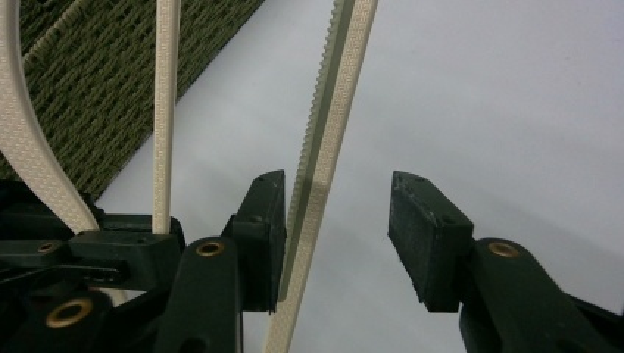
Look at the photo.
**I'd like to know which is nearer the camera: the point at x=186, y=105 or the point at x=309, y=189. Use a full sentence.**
For the point at x=186, y=105 versus the point at x=309, y=189, closer to the camera is the point at x=309, y=189.

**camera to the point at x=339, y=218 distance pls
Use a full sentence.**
The distance between the camera and the point at x=339, y=218 comes out to 221 mm.

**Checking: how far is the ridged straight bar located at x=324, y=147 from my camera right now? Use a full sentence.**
Seen from the camera, the ridged straight bar located at x=324, y=147 lies at a depth of 91 mm.

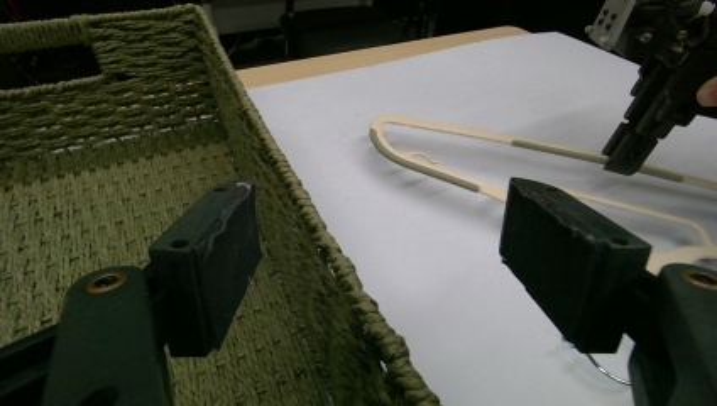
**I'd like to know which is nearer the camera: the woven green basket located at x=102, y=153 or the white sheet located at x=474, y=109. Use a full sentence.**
For the woven green basket located at x=102, y=153 versus the white sheet located at x=474, y=109, closer to the camera is the woven green basket.

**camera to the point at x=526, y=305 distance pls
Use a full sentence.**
The distance between the camera and the point at x=526, y=305 comes out to 252 mm.

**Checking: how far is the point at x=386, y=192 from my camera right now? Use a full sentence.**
Seen from the camera, the point at x=386, y=192 lies at a depth of 327 mm.

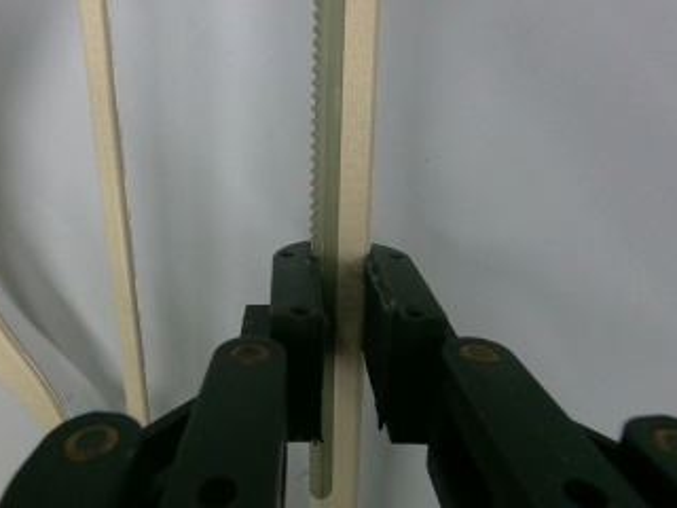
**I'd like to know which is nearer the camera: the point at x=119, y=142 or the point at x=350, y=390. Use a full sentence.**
For the point at x=119, y=142 versus the point at x=350, y=390, closer to the camera is the point at x=350, y=390.

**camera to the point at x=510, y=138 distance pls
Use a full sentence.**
The distance between the camera and the point at x=510, y=138 comes out to 115 mm.

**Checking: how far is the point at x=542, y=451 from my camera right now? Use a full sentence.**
Seen from the camera, the point at x=542, y=451 lies at a depth of 55 mm.

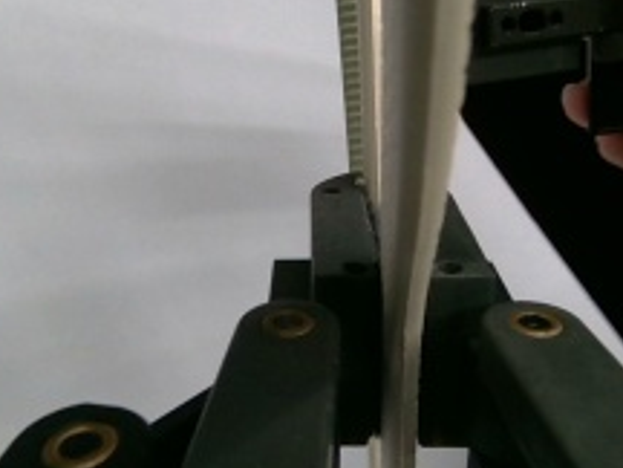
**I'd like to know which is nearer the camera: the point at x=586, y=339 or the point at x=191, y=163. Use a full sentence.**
For the point at x=586, y=339 versus the point at x=191, y=163, closer to the camera is the point at x=586, y=339.

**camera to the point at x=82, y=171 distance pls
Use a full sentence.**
The distance between the camera and the point at x=82, y=171 comes out to 215 mm.

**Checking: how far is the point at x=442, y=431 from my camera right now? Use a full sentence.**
Seen from the camera, the point at x=442, y=431 lies at a depth of 85 mm.

